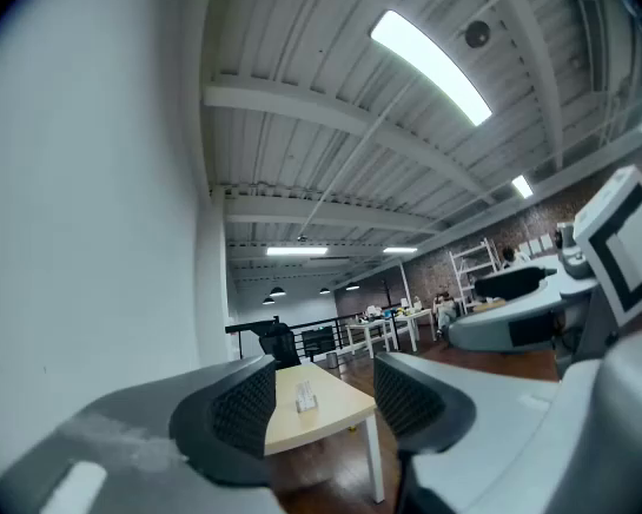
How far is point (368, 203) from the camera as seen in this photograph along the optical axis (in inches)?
124.20

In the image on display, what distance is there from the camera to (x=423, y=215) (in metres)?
3.894

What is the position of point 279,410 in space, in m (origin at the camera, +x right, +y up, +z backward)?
(-0.204, -0.753, -0.688)

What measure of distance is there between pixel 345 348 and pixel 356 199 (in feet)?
11.867

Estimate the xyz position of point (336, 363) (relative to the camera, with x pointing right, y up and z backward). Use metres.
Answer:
(0.310, -2.155, -3.238)

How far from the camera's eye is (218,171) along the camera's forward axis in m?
1.908

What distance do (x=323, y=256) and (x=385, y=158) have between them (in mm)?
3214

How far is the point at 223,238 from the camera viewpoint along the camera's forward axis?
2.134 meters

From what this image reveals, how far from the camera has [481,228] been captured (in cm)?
346.0

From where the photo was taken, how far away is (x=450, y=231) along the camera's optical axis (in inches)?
166.33

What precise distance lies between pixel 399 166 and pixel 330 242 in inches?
107.29

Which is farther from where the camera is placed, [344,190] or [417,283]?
[417,283]

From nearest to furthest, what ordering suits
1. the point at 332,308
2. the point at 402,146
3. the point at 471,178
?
the point at 402,146 < the point at 471,178 < the point at 332,308

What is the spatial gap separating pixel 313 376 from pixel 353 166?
2420 mm

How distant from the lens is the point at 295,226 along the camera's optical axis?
3.629 meters

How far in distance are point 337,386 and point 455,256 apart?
4376 millimetres

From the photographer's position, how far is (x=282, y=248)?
3.081 m

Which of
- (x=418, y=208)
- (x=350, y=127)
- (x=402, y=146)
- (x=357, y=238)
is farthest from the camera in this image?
(x=357, y=238)

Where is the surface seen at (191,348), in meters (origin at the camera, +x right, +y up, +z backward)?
(-1.051, -0.727, -1.145)

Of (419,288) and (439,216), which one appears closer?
(439,216)

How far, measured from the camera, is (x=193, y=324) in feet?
4.220

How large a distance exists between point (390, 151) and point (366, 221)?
52.31 inches
